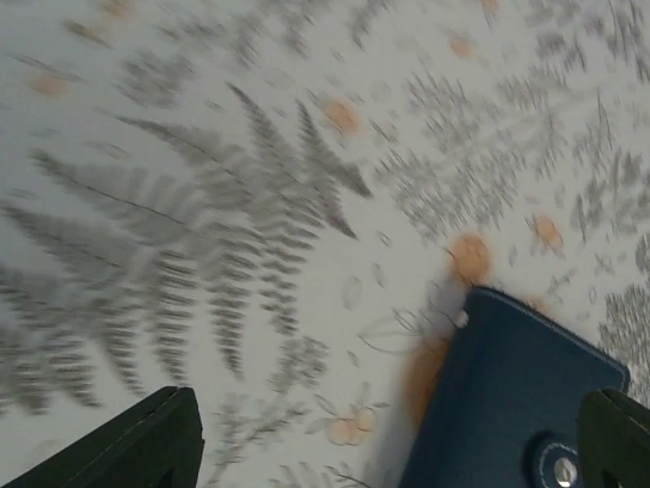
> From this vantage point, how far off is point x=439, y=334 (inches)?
8.0 inches, roughly.
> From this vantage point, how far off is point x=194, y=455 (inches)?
3.8 inches, roughly.
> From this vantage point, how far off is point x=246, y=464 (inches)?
6.9 inches, roughly.
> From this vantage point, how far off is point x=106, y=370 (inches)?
6.8 inches, roughly.
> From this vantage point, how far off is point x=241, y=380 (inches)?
7.1 inches, roughly.
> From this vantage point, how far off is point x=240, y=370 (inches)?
7.1 inches, roughly.
